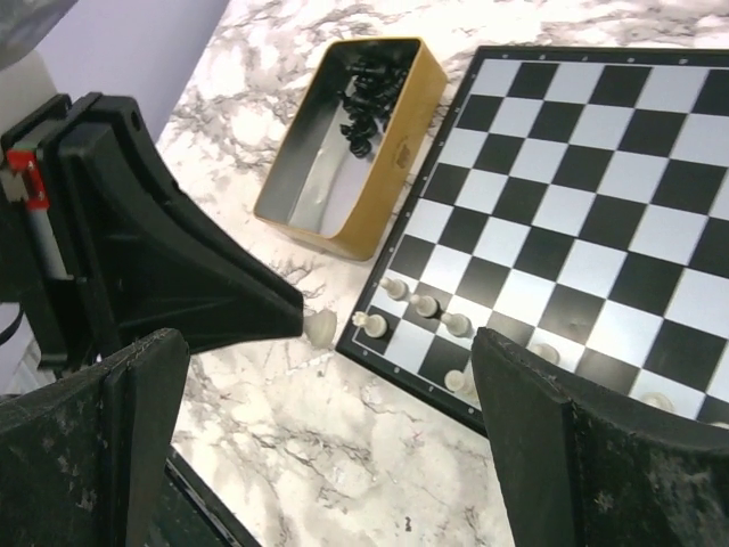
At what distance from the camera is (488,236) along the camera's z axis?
361 mm

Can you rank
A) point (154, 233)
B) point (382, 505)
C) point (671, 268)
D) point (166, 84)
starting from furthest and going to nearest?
point (166, 84) → point (382, 505) → point (671, 268) → point (154, 233)

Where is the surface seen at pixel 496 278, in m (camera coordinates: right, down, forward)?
(0.091, 0.004, 0.348)

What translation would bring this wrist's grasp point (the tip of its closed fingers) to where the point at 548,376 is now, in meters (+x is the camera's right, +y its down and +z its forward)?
(0.049, 0.001, -0.046)

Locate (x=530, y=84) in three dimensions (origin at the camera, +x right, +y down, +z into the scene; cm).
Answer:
(12.6, -14.4, 38.2)

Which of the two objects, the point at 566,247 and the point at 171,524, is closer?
the point at 566,247

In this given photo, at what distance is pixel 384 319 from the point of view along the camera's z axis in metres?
0.38

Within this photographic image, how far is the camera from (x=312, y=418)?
414mm

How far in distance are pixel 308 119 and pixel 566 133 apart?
0.24 metres

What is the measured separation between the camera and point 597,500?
77mm

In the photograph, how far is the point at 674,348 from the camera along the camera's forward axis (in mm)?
279

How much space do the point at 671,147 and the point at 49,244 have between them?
0.34m

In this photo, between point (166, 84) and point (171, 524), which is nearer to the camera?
point (171, 524)

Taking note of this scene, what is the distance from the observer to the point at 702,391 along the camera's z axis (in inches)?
10.48

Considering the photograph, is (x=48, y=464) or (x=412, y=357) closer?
(x=48, y=464)

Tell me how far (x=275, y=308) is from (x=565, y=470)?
0.492 ft

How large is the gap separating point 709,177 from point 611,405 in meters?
0.27

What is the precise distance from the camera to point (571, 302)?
31.6 cm

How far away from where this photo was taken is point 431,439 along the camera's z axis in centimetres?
35.4

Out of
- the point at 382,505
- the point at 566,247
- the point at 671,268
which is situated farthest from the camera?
the point at 382,505

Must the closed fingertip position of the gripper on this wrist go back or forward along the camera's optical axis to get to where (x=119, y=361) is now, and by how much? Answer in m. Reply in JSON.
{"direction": "back", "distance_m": 0.036}

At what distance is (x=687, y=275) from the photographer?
0.29 m

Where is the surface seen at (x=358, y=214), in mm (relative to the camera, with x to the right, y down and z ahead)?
(-5, -47, 399)

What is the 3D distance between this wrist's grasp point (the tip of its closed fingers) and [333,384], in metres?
0.28

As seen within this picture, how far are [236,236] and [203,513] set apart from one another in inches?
10.99

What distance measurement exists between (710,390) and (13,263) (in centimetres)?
32.5

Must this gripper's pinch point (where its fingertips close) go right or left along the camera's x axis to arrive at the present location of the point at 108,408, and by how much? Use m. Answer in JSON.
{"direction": "left", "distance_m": 0.041}
